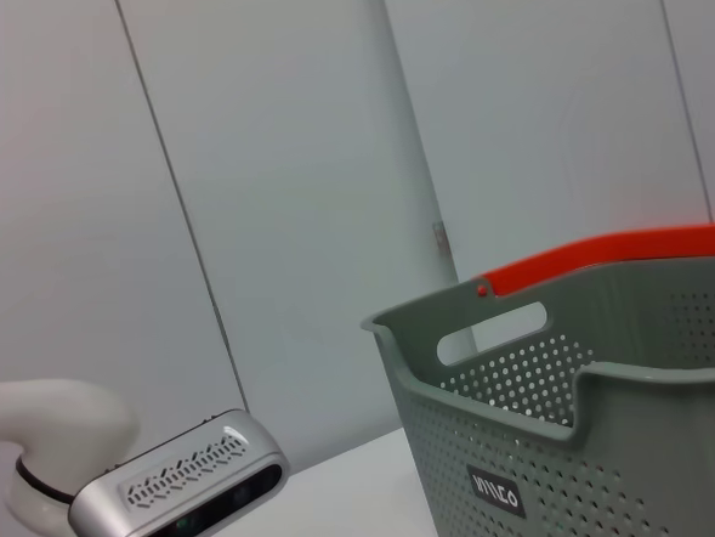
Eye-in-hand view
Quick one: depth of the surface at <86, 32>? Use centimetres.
79.4 cm.
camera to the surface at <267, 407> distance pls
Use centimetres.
87.5 cm.
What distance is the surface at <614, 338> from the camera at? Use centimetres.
65.0 cm.
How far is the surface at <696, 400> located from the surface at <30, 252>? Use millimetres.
692 mm.
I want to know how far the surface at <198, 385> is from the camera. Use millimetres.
847 mm.
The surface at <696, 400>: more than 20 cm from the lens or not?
Yes.
